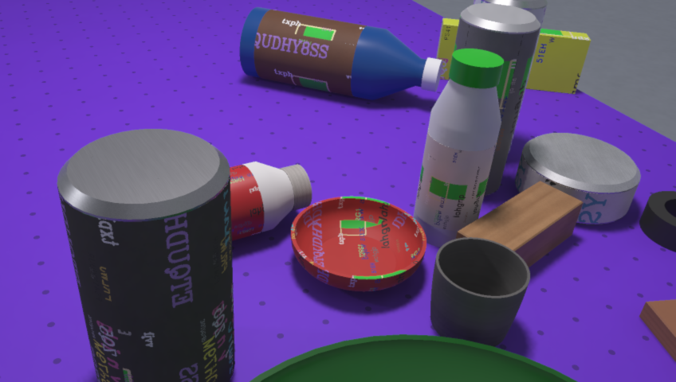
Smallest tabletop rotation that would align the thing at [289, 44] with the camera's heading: 75 degrees
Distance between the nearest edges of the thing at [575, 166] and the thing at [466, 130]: 0.055 meters
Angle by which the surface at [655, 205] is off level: 0 degrees
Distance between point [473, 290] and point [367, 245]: 0.074 meters
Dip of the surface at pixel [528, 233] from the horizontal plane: 1 degree
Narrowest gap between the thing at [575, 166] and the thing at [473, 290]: 0.109 meters
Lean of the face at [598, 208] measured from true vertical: 0 degrees
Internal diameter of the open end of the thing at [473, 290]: 0.048 meters
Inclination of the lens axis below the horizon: 33 degrees
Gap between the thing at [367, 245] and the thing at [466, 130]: 0.011 meters
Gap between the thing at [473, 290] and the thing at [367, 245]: 0.014 meters
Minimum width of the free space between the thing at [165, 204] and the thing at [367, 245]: 0.060 meters
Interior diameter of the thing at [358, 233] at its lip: 0.079 meters
